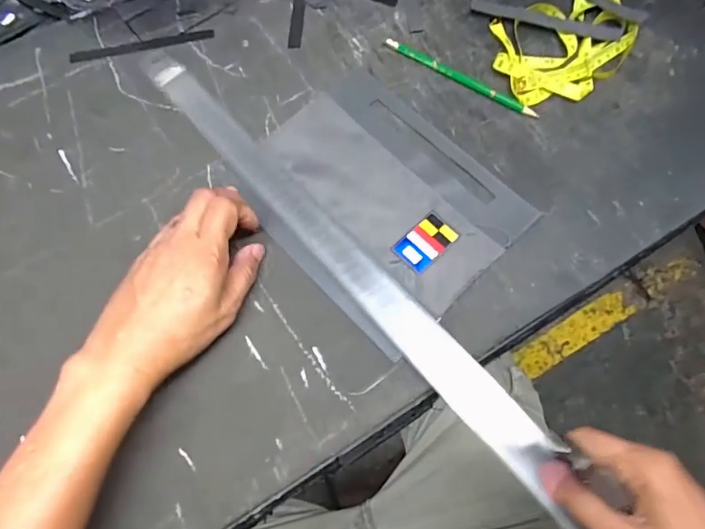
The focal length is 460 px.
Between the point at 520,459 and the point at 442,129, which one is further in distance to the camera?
the point at 442,129

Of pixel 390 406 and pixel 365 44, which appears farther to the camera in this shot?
pixel 365 44

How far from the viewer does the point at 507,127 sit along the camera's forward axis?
1.379ft

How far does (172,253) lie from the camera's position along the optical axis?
1.049 ft

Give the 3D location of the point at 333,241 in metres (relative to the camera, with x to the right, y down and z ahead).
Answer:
(-0.015, -0.019, 0.376)

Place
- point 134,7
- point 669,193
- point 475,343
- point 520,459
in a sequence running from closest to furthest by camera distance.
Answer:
1. point 520,459
2. point 475,343
3. point 669,193
4. point 134,7

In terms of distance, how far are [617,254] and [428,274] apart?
6.26 inches

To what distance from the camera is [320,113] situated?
42.9 cm

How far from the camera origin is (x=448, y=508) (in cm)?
48.5

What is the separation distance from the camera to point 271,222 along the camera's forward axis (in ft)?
1.264

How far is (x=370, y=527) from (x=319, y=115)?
0.422 m

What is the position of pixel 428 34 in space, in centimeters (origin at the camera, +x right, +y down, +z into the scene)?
(7.7, -23.3, 46.2)

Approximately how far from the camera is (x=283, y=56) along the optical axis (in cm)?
45.9

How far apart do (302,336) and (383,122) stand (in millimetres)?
209

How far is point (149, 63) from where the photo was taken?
0.462 meters

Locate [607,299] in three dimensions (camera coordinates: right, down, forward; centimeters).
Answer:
(70.3, 9.7, 125.3)

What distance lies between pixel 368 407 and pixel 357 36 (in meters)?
0.359

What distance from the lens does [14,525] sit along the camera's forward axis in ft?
0.792

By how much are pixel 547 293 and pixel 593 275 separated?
42mm

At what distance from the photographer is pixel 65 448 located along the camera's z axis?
0.264 m

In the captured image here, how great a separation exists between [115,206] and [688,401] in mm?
1371

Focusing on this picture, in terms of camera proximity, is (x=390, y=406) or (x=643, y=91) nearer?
(x=390, y=406)

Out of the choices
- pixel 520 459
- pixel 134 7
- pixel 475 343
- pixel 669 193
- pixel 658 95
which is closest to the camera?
pixel 520 459
